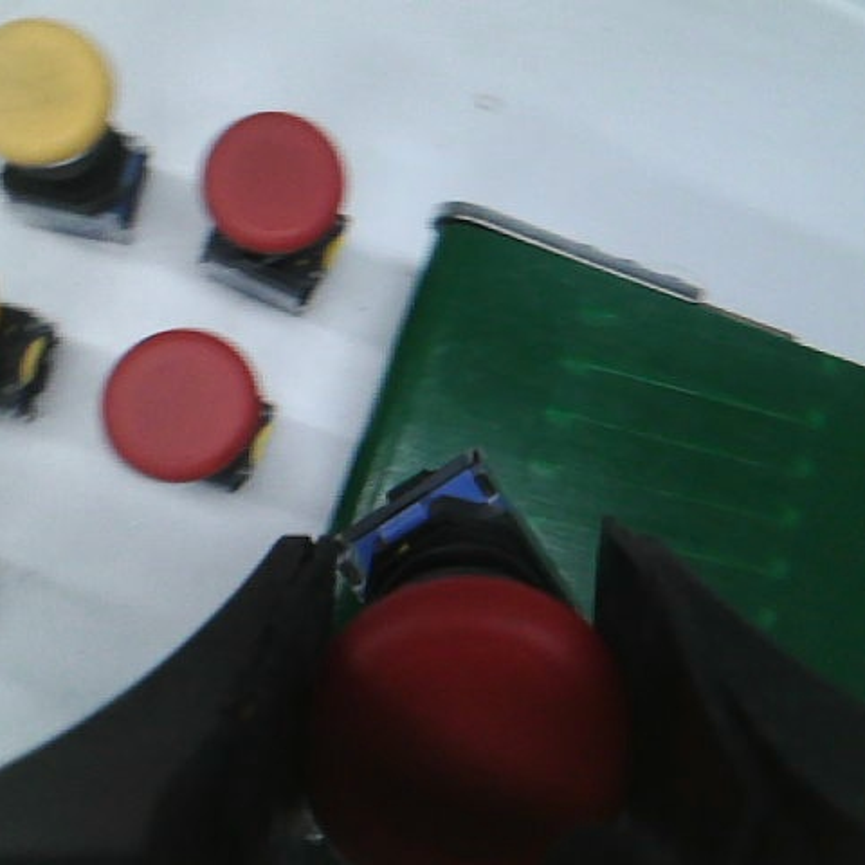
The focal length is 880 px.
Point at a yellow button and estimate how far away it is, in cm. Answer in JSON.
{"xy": [36, 85], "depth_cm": 22.4}
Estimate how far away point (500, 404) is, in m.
0.243
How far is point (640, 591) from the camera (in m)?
0.109
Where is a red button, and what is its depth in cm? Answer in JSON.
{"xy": [273, 175], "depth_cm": 23.4}
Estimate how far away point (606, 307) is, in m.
0.253
